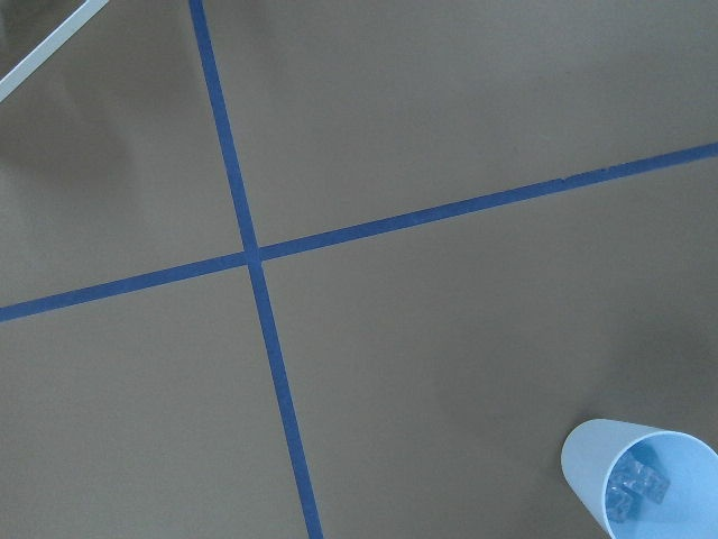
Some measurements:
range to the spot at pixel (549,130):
38.5 cm
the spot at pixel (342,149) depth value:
38.0 cm
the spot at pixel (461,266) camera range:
37.8 cm
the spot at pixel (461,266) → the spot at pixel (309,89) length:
17.1 cm
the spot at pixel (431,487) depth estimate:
36.8 cm
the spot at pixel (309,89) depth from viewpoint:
38.2 cm
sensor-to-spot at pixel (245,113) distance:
38.0 cm
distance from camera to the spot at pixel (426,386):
37.2 cm
